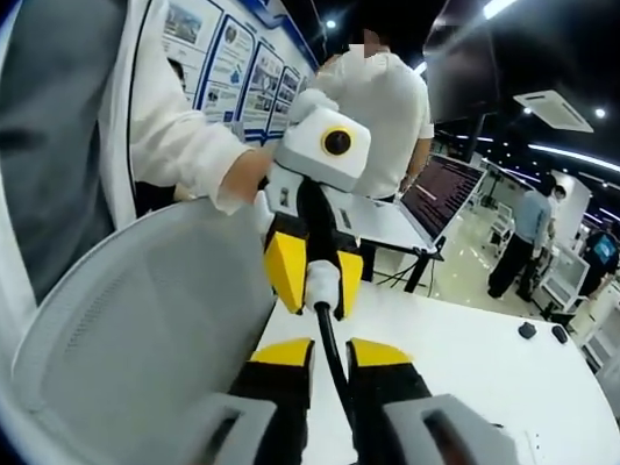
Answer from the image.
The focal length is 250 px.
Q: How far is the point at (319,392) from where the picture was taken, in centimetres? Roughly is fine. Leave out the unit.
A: 32
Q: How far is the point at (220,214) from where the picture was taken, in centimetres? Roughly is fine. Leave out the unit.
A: 36
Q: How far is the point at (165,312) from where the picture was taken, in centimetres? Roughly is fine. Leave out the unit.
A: 25
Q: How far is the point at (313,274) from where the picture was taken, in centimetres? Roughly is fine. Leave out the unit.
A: 14
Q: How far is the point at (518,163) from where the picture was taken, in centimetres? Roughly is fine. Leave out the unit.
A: 396
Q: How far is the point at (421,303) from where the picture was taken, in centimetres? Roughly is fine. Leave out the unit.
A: 60
